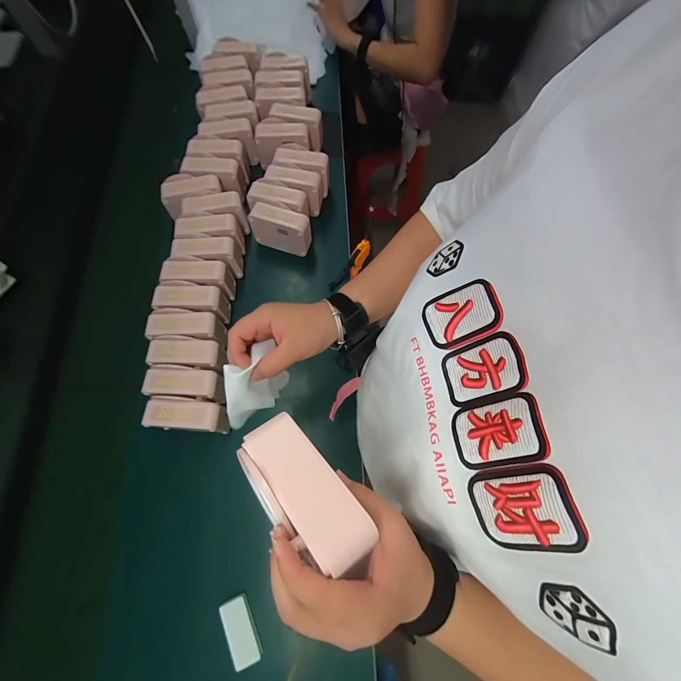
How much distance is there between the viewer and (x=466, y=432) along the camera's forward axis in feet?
0.673

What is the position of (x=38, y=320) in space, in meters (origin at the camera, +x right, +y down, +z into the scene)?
(-0.728, -0.048, 0.756)

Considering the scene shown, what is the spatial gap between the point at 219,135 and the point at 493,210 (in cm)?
72.7

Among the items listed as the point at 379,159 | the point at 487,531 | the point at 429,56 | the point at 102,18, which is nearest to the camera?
the point at 487,531

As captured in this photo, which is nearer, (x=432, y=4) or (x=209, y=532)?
(x=209, y=532)

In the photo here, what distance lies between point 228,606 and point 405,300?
0.577 metres

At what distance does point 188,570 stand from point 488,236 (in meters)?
0.725

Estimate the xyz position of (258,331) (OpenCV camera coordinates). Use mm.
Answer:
(-88, -10, 336)

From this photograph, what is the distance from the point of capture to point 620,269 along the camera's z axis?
157 mm

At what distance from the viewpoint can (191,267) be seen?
2.020ft

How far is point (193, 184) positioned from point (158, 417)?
487 mm

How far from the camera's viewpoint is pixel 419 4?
70.6cm

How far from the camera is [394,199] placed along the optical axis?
133.9cm

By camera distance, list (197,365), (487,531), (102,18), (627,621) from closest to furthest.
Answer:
(627,621)
(487,531)
(197,365)
(102,18)

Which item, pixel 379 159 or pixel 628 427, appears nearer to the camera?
pixel 628 427

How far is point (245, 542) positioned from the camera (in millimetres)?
619

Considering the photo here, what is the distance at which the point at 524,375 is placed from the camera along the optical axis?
0.190m

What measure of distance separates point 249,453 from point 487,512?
0.575 feet

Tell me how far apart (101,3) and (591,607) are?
1132 millimetres

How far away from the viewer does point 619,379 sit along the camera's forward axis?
0.149 m

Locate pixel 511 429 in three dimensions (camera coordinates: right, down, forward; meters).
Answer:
(0.099, 0.052, 0.182)

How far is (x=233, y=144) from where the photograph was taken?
73.1 cm

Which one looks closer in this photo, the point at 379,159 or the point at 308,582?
the point at 308,582
